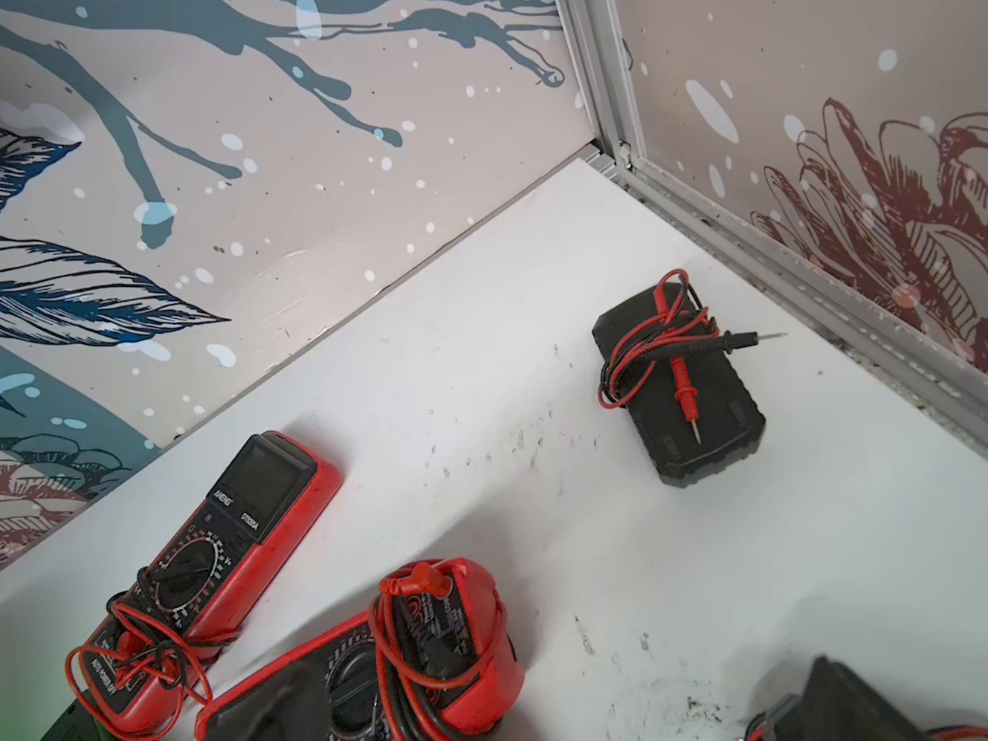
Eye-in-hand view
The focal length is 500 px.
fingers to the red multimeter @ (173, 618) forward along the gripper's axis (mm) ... 170
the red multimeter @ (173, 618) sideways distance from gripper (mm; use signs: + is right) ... -257
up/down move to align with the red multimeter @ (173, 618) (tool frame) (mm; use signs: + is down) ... 178
